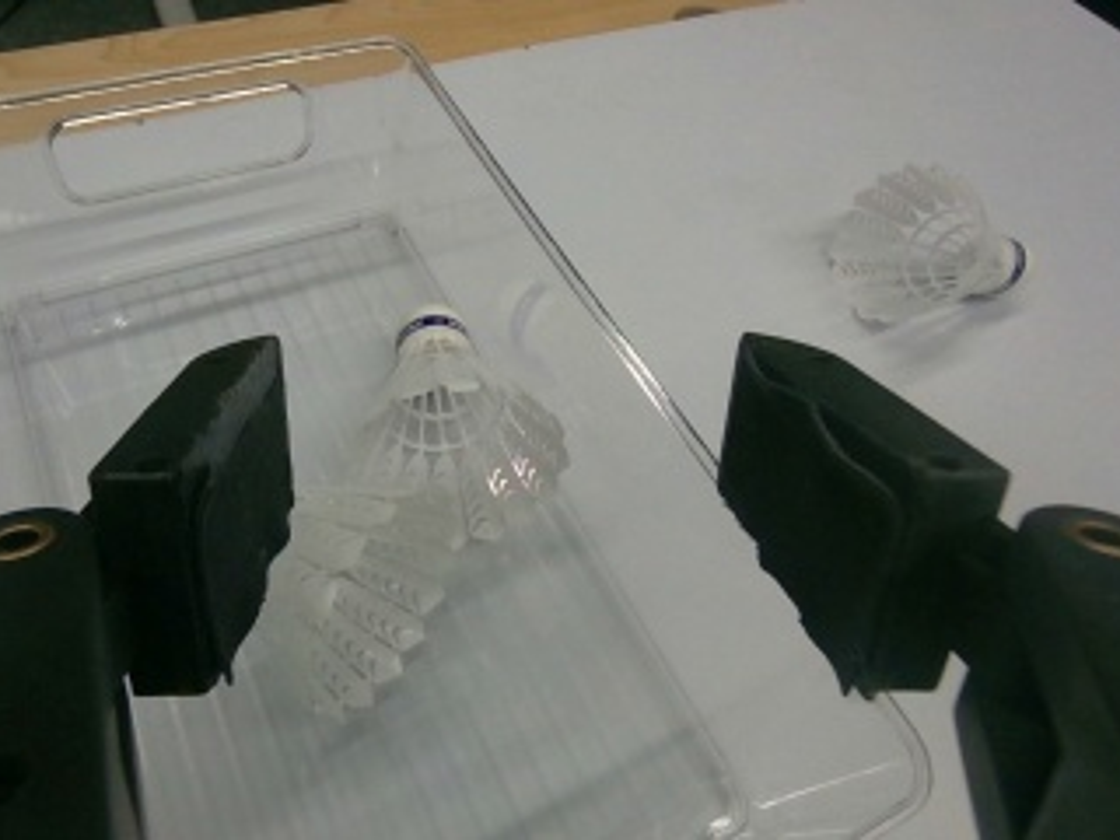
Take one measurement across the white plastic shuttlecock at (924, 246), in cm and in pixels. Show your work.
Actual span ≈ 6.0 cm
Edge pixels: (900, 173), (943, 303)
Span in pixels = √((943 - 900)² + (303 - 173)²) = 137 px
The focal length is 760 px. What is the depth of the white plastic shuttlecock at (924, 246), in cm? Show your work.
Distance = focal length · actual span / span in pixels = 760 · 6.0 / 137 = 33.3 cm
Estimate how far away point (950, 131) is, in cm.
41.4
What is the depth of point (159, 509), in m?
0.072
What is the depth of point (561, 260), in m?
0.207
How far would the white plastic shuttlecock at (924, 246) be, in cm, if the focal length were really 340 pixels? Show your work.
Distance = focal length · actual span / span in pixels = 340 · 6.0 / 137 = 14.9 cm
